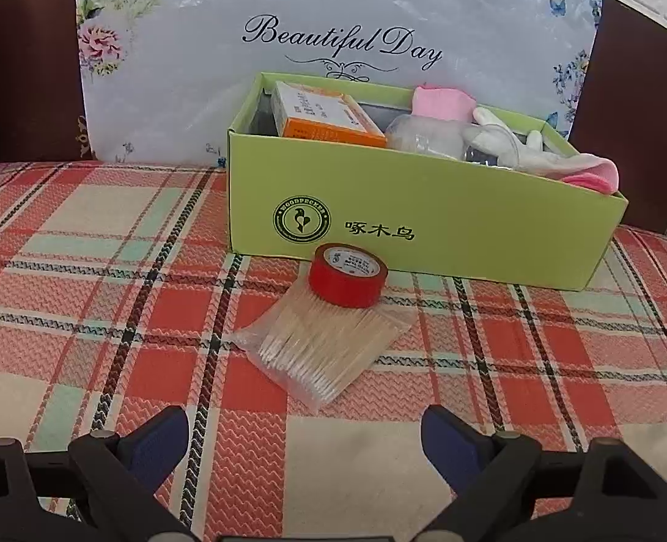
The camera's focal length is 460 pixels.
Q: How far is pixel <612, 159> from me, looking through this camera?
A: Roughly 43.0 centimetres from the viewpoint.
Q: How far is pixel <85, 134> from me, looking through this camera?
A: Roughly 39.4 centimetres from the viewpoint.
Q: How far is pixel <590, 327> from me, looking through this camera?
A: Roughly 30.3 centimetres from the viewpoint.
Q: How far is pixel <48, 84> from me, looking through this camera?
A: Roughly 35.6 centimetres from the viewpoint.
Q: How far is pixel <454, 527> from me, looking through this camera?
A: Roughly 6.2 centimetres from the viewpoint.
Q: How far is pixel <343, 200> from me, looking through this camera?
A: Roughly 28.0 centimetres from the viewpoint.
